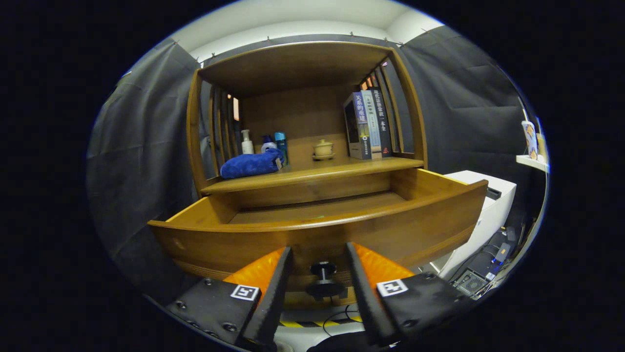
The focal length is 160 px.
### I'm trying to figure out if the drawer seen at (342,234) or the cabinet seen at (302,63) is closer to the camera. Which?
the drawer

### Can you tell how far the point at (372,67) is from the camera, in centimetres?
42.5 centimetres

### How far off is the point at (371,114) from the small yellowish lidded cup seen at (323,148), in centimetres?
23.9 centimetres

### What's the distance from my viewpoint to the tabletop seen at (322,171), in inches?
14.6 inches

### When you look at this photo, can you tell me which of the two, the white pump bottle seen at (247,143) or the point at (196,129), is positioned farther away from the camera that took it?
the white pump bottle seen at (247,143)

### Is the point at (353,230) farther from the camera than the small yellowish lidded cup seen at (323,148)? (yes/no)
no

